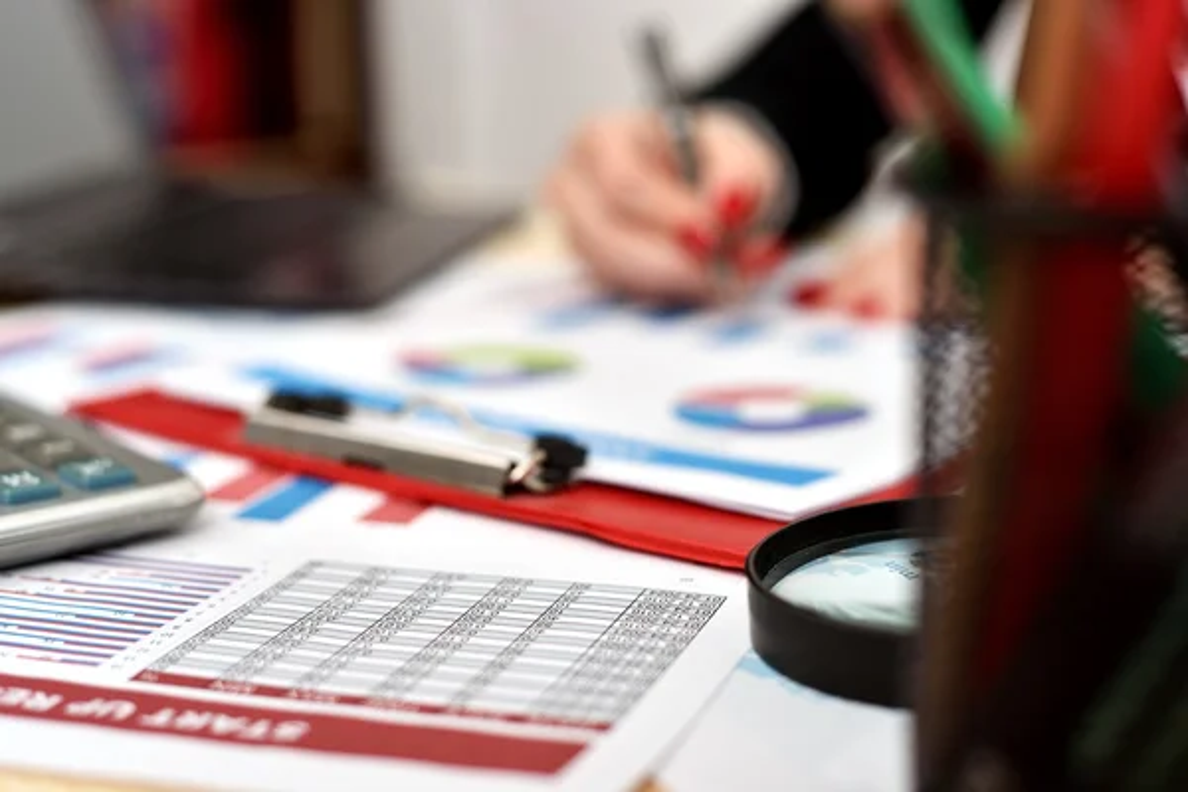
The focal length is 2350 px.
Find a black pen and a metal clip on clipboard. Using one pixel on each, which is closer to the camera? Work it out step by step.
Black pen: pixel (678, 125), depth ~ 92.1 cm
Metal clip on clipboard: pixel (414, 452), depth ~ 66.2 cm
Comparison: 66.2 < 92.1
Closer: metal clip on clipboard
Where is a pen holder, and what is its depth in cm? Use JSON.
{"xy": [973, 290], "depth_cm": 45.4}
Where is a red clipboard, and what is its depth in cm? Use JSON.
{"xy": [529, 509], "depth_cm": 63.5}
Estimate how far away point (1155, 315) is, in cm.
44.8
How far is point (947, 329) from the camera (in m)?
0.463
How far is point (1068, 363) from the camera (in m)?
0.442
